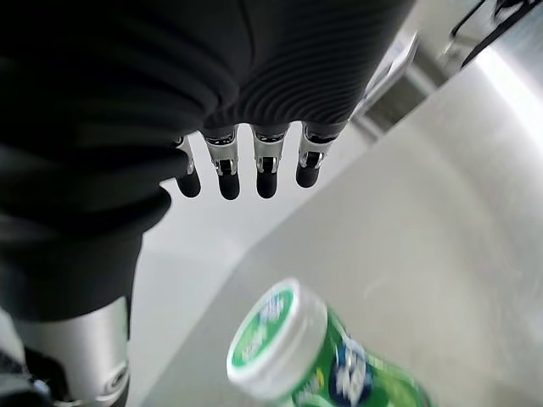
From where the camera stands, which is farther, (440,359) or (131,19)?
(440,359)

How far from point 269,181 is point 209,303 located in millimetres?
685

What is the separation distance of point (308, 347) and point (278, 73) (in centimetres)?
11.3

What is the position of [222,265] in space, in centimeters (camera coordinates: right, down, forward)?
(-10.8, 15.0, 82.9)

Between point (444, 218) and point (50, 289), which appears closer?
point (50, 289)

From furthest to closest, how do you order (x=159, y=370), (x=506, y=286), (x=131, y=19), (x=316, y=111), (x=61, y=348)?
(x=159, y=370) > (x=506, y=286) > (x=316, y=111) > (x=61, y=348) > (x=131, y=19)

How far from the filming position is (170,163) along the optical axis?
0.203ft

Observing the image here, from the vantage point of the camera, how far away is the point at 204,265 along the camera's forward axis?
2.645 ft

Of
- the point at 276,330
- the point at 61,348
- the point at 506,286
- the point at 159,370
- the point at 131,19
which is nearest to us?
the point at 131,19

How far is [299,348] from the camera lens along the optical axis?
0.12m

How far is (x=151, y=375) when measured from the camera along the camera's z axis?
2.172ft

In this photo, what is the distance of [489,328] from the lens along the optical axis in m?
0.15

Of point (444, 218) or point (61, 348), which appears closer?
point (61, 348)

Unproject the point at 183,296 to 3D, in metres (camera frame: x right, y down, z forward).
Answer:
(-0.209, 0.222, 0.757)

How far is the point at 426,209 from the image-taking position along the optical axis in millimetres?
278

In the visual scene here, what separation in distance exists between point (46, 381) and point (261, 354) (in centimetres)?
7.9

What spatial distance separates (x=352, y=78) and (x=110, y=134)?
57 mm

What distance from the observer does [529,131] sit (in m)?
0.23

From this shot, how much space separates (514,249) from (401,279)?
82 millimetres

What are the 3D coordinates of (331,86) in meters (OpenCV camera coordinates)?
(0.019, -0.034, 0.069)

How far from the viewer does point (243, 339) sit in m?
0.14

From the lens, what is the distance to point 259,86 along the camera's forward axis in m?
0.07

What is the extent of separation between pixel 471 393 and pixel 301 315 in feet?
0.33
